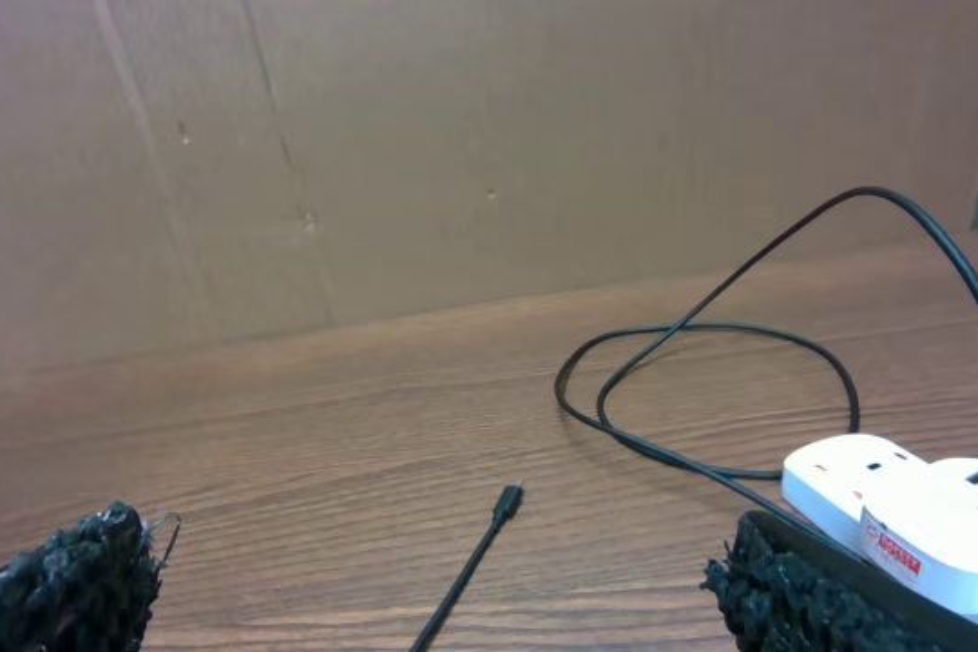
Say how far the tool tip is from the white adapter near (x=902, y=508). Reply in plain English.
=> roughly 0.248 m
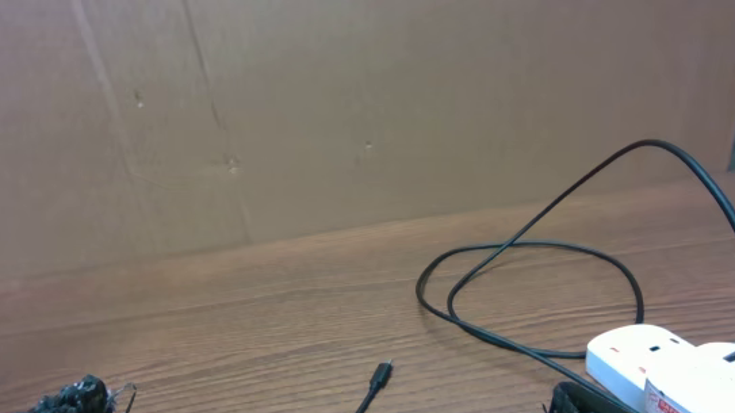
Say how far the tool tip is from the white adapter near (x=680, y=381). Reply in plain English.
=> roughly 0.247 m
